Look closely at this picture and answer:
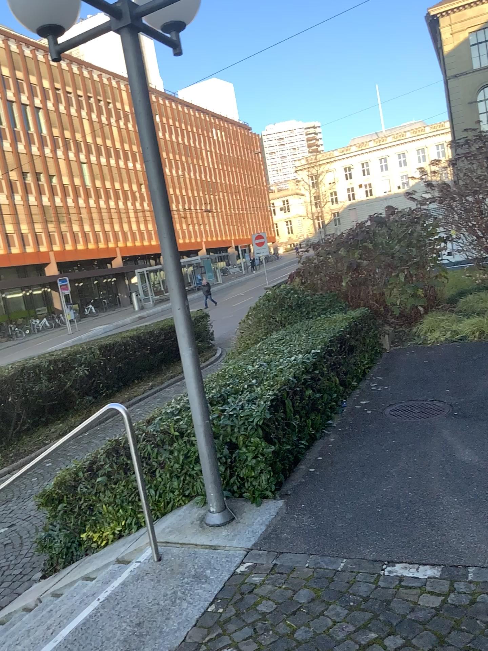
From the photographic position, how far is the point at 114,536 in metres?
4.14

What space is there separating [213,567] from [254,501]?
0.80 meters

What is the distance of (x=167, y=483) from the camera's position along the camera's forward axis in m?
4.09

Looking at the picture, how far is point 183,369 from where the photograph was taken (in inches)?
139

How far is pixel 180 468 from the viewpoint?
4.20 metres

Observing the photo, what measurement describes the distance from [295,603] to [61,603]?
150cm

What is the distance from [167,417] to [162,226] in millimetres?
1733

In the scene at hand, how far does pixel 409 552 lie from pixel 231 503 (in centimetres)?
127

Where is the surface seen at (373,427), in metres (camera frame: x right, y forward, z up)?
(1.20, 4.96, -1.00)

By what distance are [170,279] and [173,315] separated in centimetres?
23

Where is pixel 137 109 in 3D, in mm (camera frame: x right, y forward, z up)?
(-627, 3211, 1240)

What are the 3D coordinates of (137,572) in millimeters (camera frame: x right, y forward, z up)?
(-609, 3119, -1463)

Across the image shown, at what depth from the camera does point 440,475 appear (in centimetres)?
369

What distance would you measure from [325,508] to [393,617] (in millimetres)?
1139

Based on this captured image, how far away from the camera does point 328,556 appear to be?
2.90m

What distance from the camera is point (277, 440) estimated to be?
4.41 metres

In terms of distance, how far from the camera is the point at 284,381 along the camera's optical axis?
479 centimetres

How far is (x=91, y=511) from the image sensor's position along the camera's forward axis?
450 centimetres
